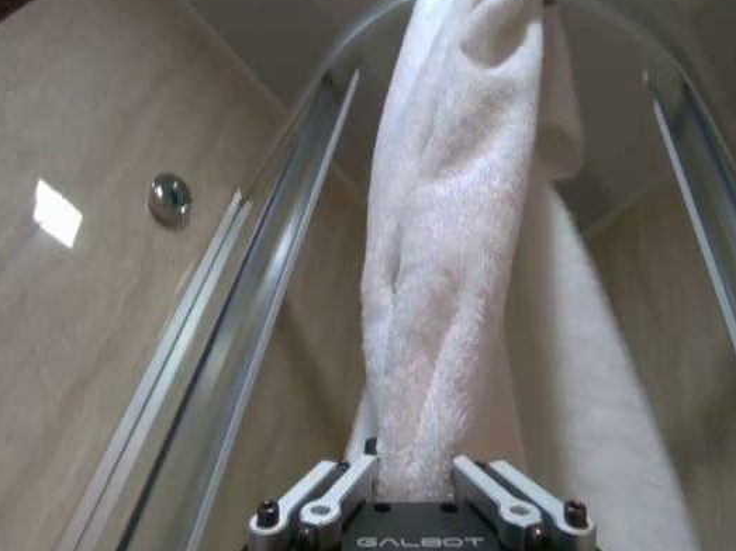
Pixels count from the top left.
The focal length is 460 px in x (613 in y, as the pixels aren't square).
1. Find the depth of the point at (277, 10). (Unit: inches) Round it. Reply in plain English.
The range from the camera to the point at (277, 10) is 48 in.
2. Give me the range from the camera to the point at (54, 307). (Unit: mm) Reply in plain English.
Along the camera's viewing axis, the point at (54, 307) is 790 mm out.
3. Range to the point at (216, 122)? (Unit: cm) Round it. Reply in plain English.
Along the camera's viewing axis, the point at (216, 122) is 119 cm out.
